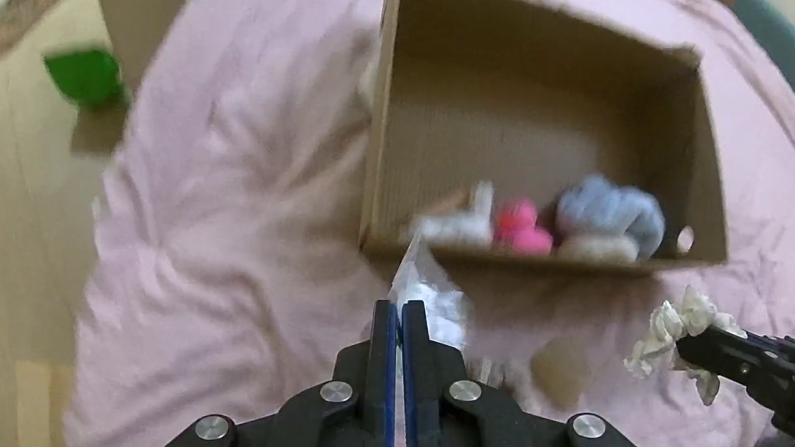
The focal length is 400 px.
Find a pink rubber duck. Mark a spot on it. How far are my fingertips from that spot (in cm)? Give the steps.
Where the fingertips would meet: at (396, 309), depth ≈ 13.1 cm
Pink rubber duck: at (519, 229), depth ≈ 27.6 cm
Ahead = object depth - fingertip depth = 27.6 - 13.1 = 14.5 cm
Right of the fingertips ≈ 8.7 cm
Down from the fingertips ≈ -1.8 cm
Total distance = sqrt(ahead^2 + right^2 + down^2) = sqrt(14.5^2 + 8.7^2 + (-1.8)^2) = 17.0 cm
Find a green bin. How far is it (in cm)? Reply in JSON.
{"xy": [83, 75], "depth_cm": 80.6}
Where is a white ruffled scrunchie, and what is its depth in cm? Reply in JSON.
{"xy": [672, 330], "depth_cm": 13.9}
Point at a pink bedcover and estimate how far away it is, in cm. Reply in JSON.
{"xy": [272, 167], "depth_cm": 31.5}
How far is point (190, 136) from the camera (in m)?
0.32
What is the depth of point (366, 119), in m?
0.35
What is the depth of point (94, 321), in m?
0.23
